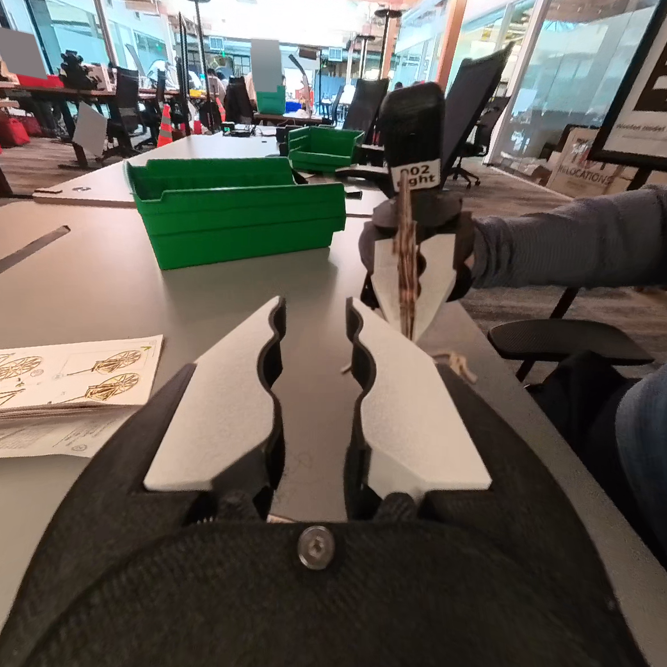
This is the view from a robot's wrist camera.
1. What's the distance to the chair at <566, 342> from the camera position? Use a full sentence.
The distance between the lens and the chair at <566, 342> is 502 mm.
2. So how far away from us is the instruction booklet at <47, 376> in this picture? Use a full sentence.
The range from the camera to the instruction booklet at <47, 376> is 252 mm.
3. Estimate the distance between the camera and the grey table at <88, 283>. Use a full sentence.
The camera is separated from the grey table at <88, 283> by 374 mm.
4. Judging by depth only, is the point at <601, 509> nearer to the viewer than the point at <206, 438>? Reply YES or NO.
NO
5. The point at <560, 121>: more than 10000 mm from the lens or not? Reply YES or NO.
NO
